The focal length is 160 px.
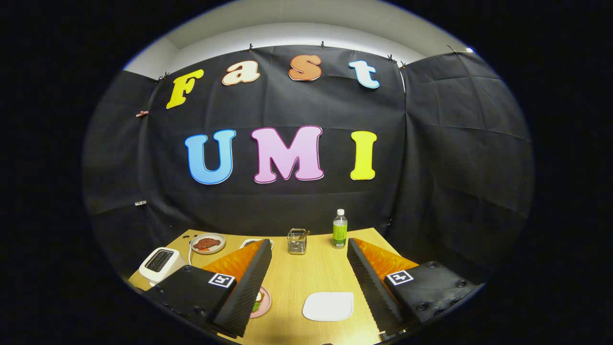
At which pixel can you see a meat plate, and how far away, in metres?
(207, 243), 0.614 metres

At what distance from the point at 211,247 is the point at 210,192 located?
1.168 ft

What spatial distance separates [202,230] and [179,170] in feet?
1.51

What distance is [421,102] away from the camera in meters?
0.70

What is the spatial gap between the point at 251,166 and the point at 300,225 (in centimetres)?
46.3

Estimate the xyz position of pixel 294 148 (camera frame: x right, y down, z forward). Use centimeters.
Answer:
(-8.4, -17.9, 78.6)

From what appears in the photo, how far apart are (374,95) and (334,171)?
0.62m

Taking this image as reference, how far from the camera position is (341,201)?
86.4 cm

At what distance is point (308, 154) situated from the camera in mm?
800

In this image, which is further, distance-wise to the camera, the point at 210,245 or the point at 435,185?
the point at 435,185

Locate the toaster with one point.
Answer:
(160, 262)

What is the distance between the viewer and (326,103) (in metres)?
0.77

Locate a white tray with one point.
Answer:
(328, 306)

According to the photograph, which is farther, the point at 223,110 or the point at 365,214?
the point at 365,214

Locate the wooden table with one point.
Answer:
(306, 278)

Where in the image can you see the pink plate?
(262,302)

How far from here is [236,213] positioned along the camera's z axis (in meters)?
0.80

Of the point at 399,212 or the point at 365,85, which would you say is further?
the point at 399,212

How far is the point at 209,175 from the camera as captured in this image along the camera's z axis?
0.75 metres

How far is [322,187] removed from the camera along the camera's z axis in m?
0.84

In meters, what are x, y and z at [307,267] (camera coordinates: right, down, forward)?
(-0.014, 0.390, 0.516)

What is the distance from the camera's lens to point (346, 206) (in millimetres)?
872
